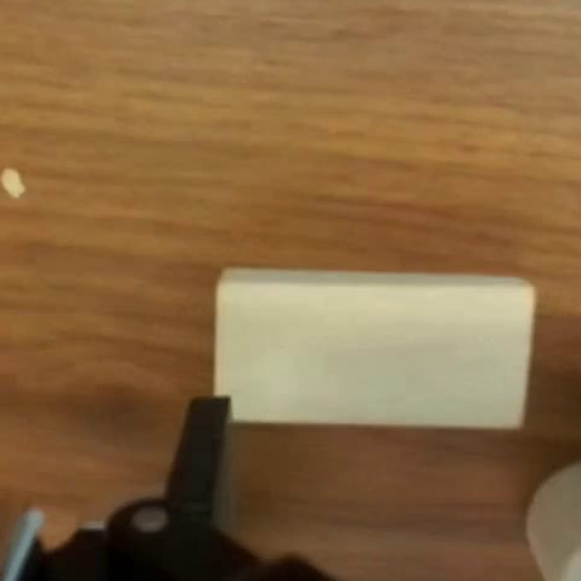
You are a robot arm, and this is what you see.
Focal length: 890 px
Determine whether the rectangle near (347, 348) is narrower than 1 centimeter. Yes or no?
No.
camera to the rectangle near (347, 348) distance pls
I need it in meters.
0.163 meters.
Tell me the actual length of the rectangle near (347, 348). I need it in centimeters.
5.7 centimeters.
